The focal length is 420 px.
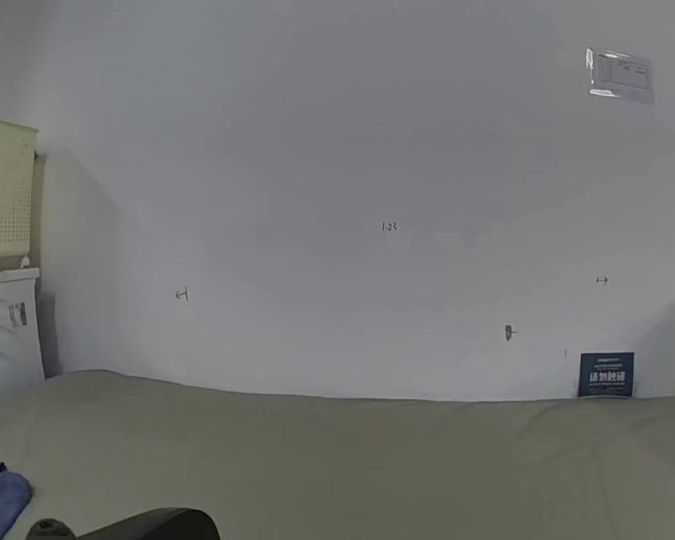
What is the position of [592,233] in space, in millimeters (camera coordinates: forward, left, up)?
(1006, -691, 115)

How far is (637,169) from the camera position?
968mm

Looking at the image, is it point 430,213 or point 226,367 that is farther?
point 226,367

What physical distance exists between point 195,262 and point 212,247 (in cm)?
7.1

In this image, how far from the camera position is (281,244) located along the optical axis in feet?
3.914

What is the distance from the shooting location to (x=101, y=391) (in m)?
1.128

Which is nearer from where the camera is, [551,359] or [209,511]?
[209,511]

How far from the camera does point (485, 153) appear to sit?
1.067m

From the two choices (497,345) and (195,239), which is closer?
(497,345)

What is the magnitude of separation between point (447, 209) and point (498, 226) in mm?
146

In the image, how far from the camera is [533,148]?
3.404 feet

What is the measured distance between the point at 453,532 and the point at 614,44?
134.6cm

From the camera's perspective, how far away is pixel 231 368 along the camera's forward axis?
4.065ft

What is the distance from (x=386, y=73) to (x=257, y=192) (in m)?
0.492

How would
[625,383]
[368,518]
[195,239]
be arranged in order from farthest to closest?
[195,239], [625,383], [368,518]

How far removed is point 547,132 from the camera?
1027mm

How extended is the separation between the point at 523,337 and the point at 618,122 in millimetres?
698

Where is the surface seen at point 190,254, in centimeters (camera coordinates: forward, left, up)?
(126.0, 45.1, 5.1)

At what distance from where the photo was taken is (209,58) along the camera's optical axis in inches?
48.54

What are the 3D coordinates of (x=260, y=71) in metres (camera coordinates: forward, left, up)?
(1.197, 0.259, 0.590)

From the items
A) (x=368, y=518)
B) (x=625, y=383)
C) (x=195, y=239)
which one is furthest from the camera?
(x=195, y=239)

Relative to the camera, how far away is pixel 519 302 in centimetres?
105.5

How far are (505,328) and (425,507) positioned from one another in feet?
2.102
